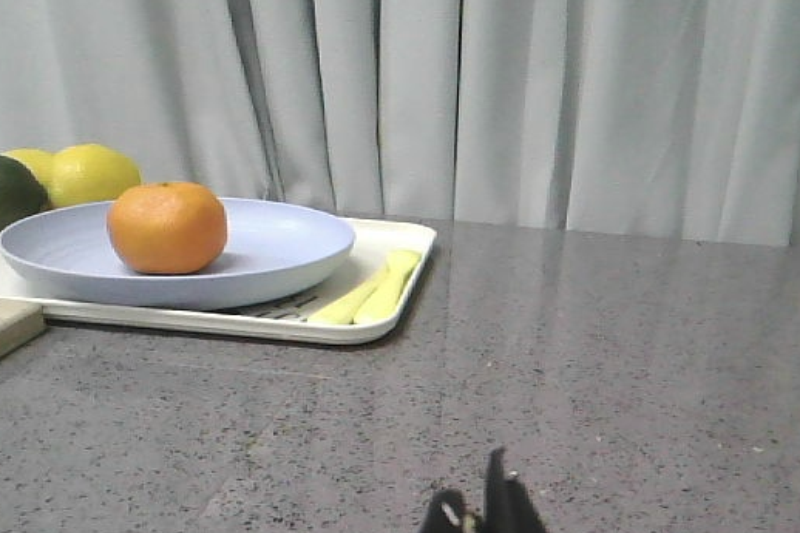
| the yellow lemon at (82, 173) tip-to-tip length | 6.7 cm |
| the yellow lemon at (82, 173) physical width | 4.6 cm |
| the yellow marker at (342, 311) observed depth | 47.0 cm |
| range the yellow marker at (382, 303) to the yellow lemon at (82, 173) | 29.2 cm |
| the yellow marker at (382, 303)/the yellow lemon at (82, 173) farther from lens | the yellow lemon |
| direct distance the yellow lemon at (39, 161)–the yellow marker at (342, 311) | 31.5 cm |
